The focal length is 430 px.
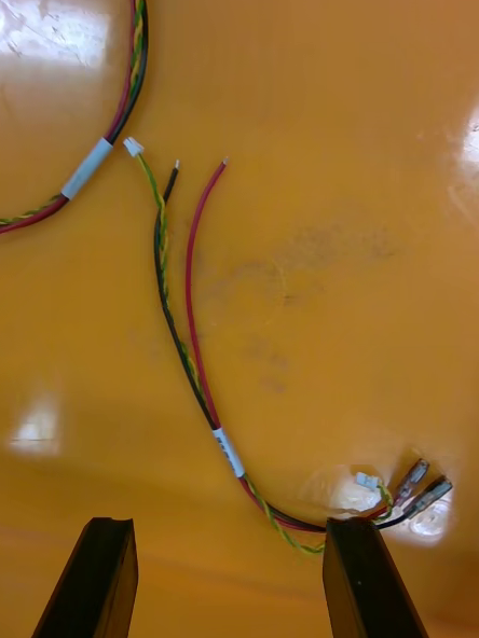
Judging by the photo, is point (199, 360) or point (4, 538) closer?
point (199, 360)

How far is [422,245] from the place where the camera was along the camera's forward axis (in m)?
0.150

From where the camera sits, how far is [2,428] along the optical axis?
17.4 centimetres

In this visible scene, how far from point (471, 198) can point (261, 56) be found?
8.4 cm

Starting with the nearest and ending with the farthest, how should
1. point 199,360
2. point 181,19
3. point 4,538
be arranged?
point 181,19 < point 199,360 < point 4,538

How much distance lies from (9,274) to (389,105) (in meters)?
0.145

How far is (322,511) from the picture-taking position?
18.1cm

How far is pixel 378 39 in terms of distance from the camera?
13.3cm

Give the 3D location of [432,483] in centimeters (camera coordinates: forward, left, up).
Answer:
(17.5, -8.0, -6.8)

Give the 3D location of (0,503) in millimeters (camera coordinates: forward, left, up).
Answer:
(184, 106, -82)

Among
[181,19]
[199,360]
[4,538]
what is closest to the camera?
[181,19]

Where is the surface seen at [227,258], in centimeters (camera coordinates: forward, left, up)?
(15.3, 0.4, 2.2)

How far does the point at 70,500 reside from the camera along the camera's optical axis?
0.183m

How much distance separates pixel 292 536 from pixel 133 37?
200 mm

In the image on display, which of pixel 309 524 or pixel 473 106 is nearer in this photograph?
pixel 473 106

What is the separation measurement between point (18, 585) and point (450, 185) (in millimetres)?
232

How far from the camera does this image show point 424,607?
19.4cm

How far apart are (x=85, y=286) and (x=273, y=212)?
0.073m

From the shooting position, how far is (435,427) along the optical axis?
16.9 cm

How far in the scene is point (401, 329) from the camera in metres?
0.159

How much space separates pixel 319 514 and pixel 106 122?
0.571ft

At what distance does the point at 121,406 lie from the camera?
0.170 m

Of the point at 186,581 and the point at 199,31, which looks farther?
the point at 186,581
